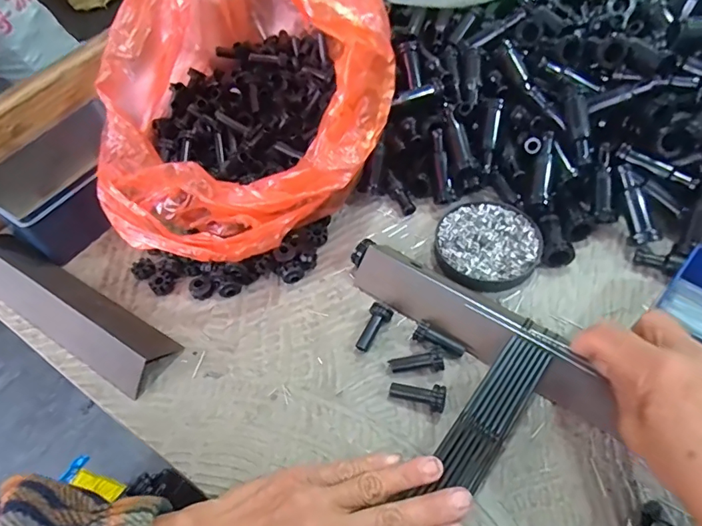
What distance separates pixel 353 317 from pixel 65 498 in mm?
218

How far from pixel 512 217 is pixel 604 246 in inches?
3.09

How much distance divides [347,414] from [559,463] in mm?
139

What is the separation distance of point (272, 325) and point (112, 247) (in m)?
0.186

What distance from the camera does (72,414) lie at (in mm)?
1253

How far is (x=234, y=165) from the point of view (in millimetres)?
429

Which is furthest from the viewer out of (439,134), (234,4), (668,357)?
(234,4)

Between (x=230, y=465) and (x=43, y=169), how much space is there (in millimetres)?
374

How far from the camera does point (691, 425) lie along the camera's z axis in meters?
0.225

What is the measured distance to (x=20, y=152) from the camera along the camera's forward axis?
459 millimetres

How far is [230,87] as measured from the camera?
19.41 inches

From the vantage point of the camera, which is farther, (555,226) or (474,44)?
(474,44)

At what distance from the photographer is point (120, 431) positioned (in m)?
1.246

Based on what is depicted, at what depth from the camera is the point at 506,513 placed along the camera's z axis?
28.8cm

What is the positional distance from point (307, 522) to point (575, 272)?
0.906 ft

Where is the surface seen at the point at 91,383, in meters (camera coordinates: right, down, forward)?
(-0.198, 0.092, 0.367)

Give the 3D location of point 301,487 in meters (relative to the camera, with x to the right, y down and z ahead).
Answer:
(-0.029, 0.129, 0.276)

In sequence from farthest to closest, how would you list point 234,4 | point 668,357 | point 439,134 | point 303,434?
point 234,4 > point 439,134 > point 303,434 > point 668,357

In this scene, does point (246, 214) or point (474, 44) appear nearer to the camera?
point (246, 214)

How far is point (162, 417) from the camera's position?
1.128 feet

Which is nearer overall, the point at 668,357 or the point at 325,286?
the point at 668,357

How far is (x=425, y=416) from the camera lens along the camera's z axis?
32.7 cm

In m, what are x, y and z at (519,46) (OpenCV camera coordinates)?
(0.160, -0.205, 0.456)
